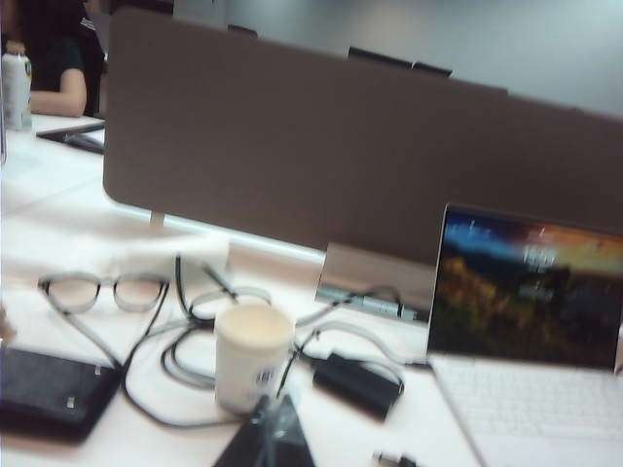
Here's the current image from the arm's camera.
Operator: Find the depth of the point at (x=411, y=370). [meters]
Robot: 0.563
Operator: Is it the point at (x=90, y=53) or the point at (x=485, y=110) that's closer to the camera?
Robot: point at (x=485, y=110)
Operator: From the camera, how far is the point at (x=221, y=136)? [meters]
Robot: 0.745
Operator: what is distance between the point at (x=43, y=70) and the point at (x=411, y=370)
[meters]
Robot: 1.604
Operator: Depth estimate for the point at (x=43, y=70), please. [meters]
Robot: 1.515
